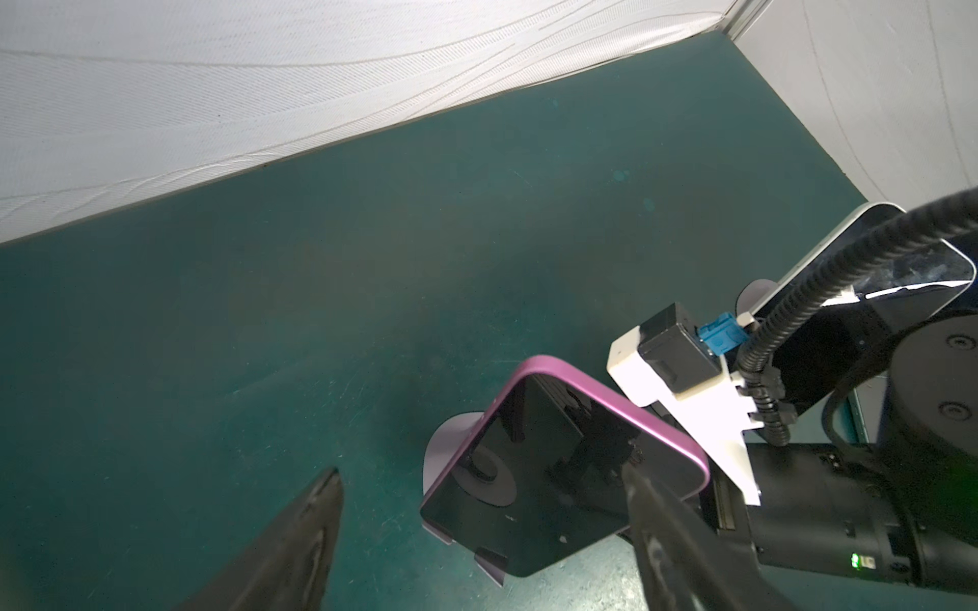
How far in the gripper's pointing direction does the purple-cased phone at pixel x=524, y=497 lie beyond the fingertips? No need to be exact.
Answer:
Close to 32 millimetres.
To aim straight at the purple-cased phone, how far up or down in the gripper frame should the gripper travel? No need to be exact.
Answer:
Should be 50 millimetres down.
Tell me whether the purple-cased phone is left or right of the end effector.
Answer:
Confirmed: right.
